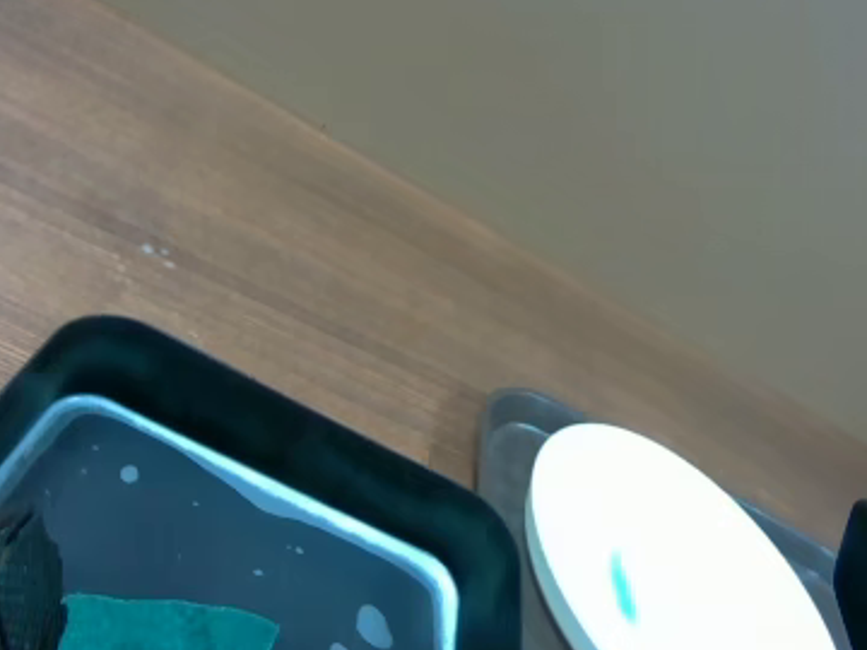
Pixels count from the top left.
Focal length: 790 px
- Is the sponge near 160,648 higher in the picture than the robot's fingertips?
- No.
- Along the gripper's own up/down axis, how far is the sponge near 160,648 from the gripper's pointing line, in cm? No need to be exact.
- Down by 11 cm.
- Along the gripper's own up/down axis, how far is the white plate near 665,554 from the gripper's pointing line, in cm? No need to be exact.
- Down by 24 cm.
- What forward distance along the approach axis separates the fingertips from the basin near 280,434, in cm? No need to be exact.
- 17 cm.
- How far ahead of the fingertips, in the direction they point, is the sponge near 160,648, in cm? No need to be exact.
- 7 cm.
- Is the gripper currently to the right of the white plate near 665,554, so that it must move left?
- No.
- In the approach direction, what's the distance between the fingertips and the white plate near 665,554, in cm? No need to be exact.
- 23 cm.
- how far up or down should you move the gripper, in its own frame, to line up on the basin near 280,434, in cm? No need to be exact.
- Down by 11 cm.
